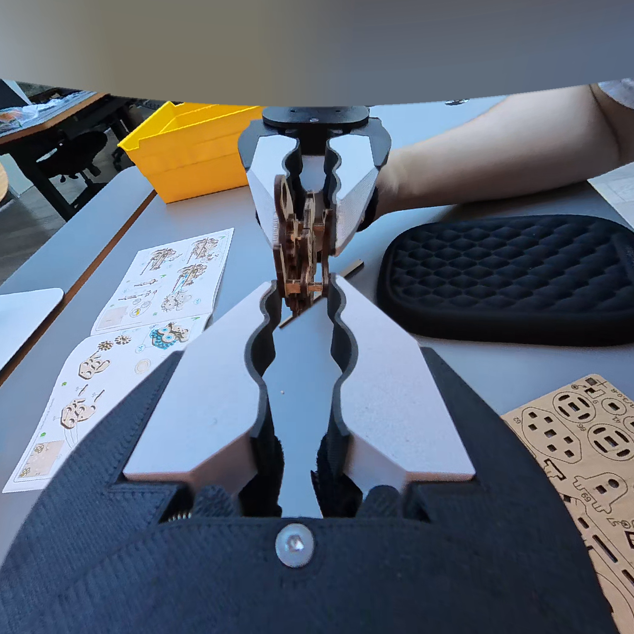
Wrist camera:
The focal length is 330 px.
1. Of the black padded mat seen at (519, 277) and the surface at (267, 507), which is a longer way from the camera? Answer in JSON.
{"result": "black padded mat seen at (519, 277)"}
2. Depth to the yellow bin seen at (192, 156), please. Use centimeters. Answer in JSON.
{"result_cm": 47}
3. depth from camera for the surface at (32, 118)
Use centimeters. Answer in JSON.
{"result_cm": 189}
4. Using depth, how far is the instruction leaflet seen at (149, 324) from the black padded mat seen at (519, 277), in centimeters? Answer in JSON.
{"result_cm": 33}
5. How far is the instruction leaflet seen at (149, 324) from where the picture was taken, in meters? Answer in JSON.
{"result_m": 0.33}
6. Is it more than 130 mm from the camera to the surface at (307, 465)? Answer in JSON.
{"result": true}
